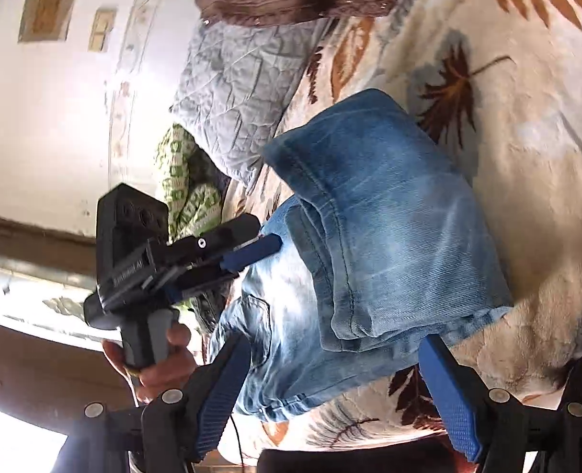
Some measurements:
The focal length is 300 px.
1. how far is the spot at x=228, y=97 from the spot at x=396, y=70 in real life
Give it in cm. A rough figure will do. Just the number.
43
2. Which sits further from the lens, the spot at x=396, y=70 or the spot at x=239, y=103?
spot at x=239, y=103
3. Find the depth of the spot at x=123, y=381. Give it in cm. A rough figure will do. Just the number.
100
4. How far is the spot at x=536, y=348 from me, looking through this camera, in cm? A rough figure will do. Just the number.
10
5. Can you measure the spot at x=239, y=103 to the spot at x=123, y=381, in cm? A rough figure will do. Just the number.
114
